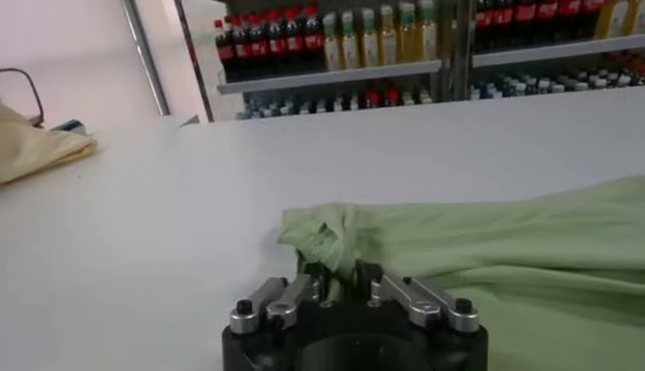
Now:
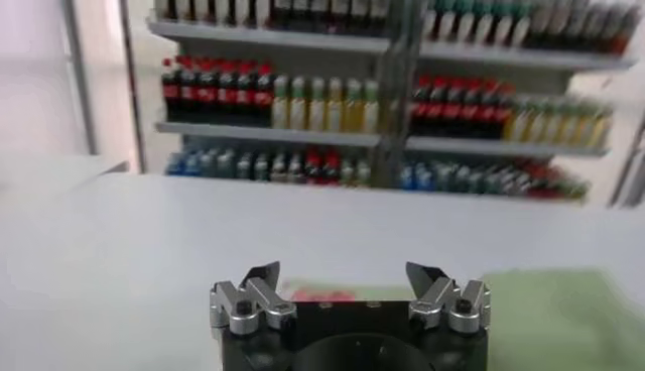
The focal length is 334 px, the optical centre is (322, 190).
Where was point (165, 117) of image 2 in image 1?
[225, 79]
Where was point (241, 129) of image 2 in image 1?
[296, 77]
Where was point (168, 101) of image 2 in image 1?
[225, 62]
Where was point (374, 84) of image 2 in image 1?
[429, 2]
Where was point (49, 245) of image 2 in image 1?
[146, 183]
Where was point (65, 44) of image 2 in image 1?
[132, 31]
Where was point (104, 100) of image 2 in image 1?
[172, 75]
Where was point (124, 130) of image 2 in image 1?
[194, 101]
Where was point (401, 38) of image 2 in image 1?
out of view
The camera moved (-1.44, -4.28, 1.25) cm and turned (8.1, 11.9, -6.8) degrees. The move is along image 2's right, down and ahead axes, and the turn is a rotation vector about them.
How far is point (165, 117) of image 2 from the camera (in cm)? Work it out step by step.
Match in image 1: (225, 79)
Lens distortion: small
With the camera's turn undone = (225, 79) rotated by (-8.1, -11.9, 6.8) degrees = (162, 107)
Parallax in y = 107 - 117 = -10 px
Pixels from centre = 107 - 190 = -83 px
Depth = (focal length × move down - pixels from centre × move ahead) / parallax = (334 × (-4.28) - (-83) × 1.25) / (-10) = (-1429.52 - (-103.75)) / (-10) = -1325.77 / (-10) = 132.6 cm
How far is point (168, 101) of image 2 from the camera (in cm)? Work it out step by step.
Match in image 1: (225, 62)
Lens distortion: small
With the camera's turn undone = (225, 62) rotated by (-8.1, -11.9, 6.8) degrees = (165, 91)
Parallax in y = 91 - 101 = -10 px
Pixels from centre = 91 - 190 = -99 px
Depth = (focal length × move down - pixels from centre × move ahead) / parallax = (334 × (-4.28) - (-99) × 1.25) / (-10) = (-1429.52 - (-123.75)) / (-10) = -1305.77 / (-10) = 130.6 cm
